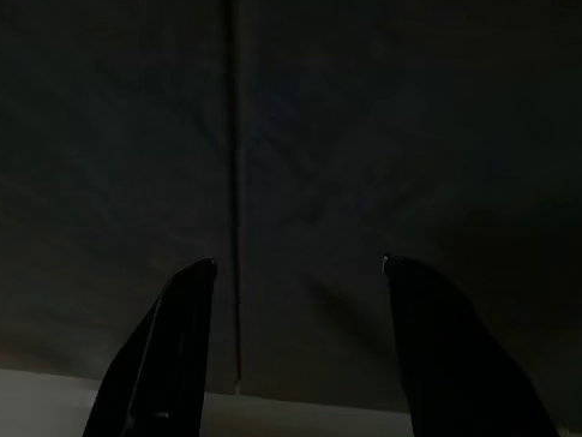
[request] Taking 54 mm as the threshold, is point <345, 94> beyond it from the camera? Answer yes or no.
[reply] Yes
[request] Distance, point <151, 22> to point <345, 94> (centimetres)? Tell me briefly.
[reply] A straight line from point <151, 22> to point <345, 94> would be 4.3 cm long.
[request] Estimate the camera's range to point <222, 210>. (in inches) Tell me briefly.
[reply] Point <222, 210> sits 6.3 in from the camera.
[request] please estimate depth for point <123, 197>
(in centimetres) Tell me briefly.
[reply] Seen from the camera, point <123, 197> lies at a depth of 15.7 cm.
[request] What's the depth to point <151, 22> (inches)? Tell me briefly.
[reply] Measured from the camera, point <151, 22> is 3.6 in away.
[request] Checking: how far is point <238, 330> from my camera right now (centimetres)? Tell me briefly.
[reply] From where the picture was taken, point <238, 330> is about 28.2 cm away.
